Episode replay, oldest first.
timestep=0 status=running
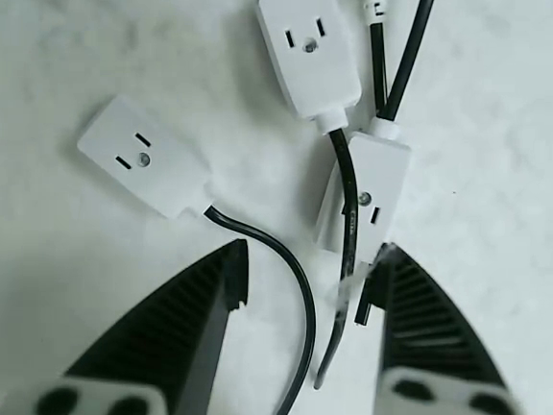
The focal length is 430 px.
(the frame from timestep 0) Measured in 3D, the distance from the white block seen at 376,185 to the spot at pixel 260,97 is 6.2 cm.
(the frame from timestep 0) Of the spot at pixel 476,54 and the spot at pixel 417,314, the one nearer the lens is the spot at pixel 417,314.
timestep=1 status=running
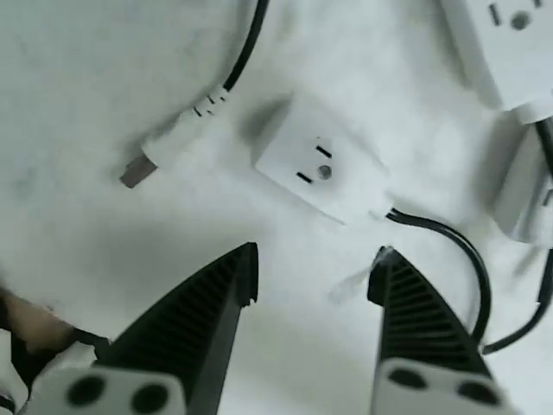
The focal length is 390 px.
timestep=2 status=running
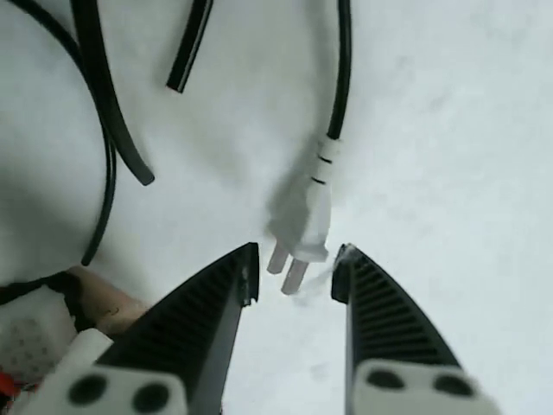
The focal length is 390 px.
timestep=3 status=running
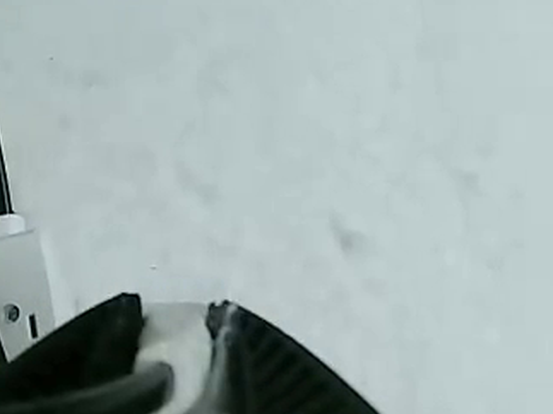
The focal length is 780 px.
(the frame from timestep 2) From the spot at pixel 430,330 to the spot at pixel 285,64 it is 8.1 cm.
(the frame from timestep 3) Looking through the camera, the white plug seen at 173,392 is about 11.9 cm away.
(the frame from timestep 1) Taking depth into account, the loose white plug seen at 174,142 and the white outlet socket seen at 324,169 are 6.3 cm apart.
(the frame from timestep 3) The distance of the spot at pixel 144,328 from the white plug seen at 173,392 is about 1.5 cm.
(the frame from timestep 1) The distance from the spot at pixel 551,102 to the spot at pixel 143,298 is 18.8 cm.
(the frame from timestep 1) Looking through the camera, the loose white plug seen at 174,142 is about 16.2 cm away.
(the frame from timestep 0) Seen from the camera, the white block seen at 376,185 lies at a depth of 17.3 cm.
